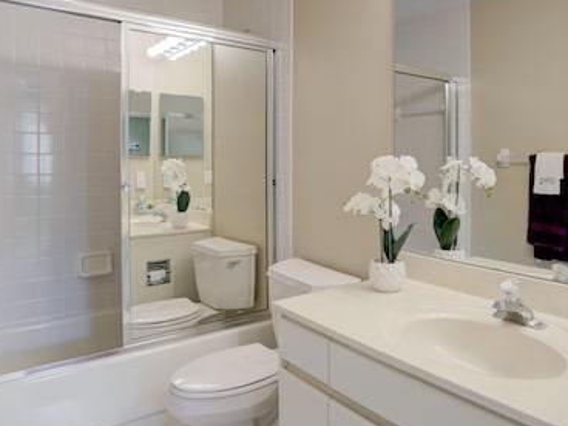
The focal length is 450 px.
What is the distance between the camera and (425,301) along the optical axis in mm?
1500

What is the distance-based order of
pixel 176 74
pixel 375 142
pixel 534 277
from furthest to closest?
pixel 176 74, pixel 375 142, pixel 534 277

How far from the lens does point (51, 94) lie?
2641 mm

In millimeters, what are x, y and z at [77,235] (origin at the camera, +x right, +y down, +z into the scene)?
(-1161, 111, 2783)

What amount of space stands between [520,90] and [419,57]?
0.45 m

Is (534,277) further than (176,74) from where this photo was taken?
No

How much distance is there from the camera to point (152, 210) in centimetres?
257

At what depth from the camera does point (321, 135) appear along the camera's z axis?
7.27ft

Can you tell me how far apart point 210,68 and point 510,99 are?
5.59ft

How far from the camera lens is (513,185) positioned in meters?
1.41

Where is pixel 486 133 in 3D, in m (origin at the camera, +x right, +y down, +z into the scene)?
(0.70, -0.27, 1.46)

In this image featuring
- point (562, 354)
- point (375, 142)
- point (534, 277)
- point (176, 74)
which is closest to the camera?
point (562, 354)

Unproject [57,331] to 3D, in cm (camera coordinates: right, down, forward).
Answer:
(-123, 63, 276)

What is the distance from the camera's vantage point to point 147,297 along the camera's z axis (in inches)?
99.7

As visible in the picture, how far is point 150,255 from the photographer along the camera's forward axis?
2549mm

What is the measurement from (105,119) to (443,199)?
6.82 feet

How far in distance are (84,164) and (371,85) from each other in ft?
5.80

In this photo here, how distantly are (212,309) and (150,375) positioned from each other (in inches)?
18.1

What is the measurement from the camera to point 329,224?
2.21m

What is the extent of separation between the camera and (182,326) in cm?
242

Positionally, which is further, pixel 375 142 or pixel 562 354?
pixel 375 142

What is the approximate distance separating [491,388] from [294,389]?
2.31 feet

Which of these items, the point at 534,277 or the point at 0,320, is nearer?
the point at 534,277
